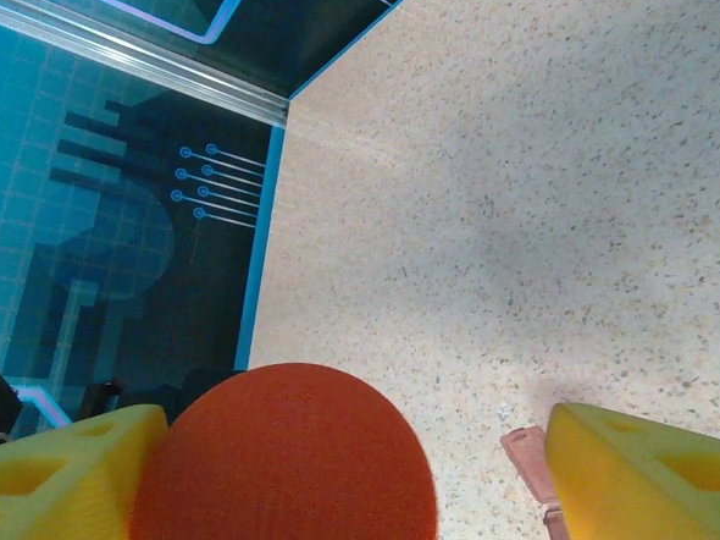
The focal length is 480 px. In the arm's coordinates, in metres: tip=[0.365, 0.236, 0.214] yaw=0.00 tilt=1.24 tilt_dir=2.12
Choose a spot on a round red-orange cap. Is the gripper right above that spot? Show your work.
Round red-orange cap: at (284, 461)
Spot straight below the gripper: (356, 429)
Gap right in the picture ≈ 0.004 m
Gap up in the picture ≈ -0.007 m
Picture right, in the arm's axes = (cos(yaw), sin(yaw)) = (cos(0.00), sin(0.00)) = (1.000, 0.000)
Picture up, in the arm's axes = (-sin(yaw), cos(yaw)) = (0.000, 1.000)
Move = gap right × picture right + gap up × picture up = 0.004 × (1.000, 0.000) + (-0.007) × (0.000, 1.000) = (0.004, -0.007) m
New position = tip + move = (0.365, 0.236) + (0.004, -0.007) = (0.369, 0.229) m
Distance to move = √(0.004² + (-0.007)²) = 0.008 m
Lined up (within 0.02 m)? 0.008 < 0.02, so yes
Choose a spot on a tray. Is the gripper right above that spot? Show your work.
Tray: at (525, 455)
Spot straight below the gripper: (356, 429)
Gap right in the picture ≈ -0.097 m (as if seen from straight overhead; perspective puts the point's pixel right of the landing spot)
Gap up in the picture ≈ 0.007 m (as if seen from straight overhead; perspective puts the point's pixel below the landing spot)
Picture right, in the arm's axes = (cos(yaw), sin(yaw)) = (cos(0.00), sin(0.00)) = (1.000, 0.000)
Picture up, in the arm's axes = (-sin(yaw), cos(yaw)) = (0.000, 1.000)
Move = gap right × picture right + gap up × picture up = -0.097 × (1.000, 0.000) + 0.007 × (0.000, 1.000) = (-0.097, 0.007) m
New position = tip + move = (0.365, 0.236) + (-0.097, 0.007) = (0.268, 0.243) m
Distance to move = √((-0.097)² + 0.007²) = 0.097 m
Lined up (within 0.02 m)? 0.097 ≥ 0.02, so no
